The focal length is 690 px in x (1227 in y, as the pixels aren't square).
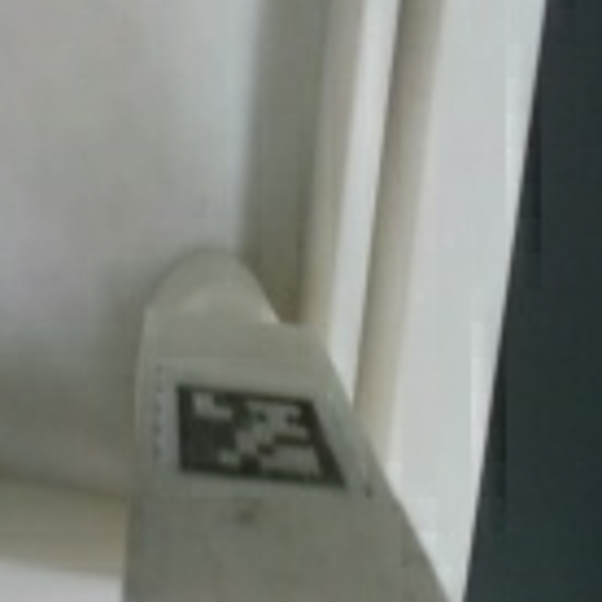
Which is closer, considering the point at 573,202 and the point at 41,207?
the point at 41,207

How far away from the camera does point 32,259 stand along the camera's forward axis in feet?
0.469

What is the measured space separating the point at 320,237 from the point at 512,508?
7.0 cm

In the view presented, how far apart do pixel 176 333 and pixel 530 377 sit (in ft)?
0.333

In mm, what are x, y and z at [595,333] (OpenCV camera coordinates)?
(73, 5, 181)

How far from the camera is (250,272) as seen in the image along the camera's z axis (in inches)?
6.00

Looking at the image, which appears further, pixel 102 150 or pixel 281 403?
pixel 102 150

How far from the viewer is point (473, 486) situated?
145 millimetres

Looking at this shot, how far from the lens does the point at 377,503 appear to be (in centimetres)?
8.2

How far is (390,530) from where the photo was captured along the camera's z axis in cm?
7.8

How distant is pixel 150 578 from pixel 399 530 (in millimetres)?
29

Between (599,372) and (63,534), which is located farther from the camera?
(599,372)

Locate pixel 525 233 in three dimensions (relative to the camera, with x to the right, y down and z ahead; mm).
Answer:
(54, -9, 173)

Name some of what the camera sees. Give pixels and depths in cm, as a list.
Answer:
- leg [255,447]: 8.7 cm

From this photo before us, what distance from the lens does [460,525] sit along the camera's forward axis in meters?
0.145

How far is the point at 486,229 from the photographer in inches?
5.46

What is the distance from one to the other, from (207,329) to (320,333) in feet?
0.104

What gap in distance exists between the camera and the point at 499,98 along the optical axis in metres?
0.136
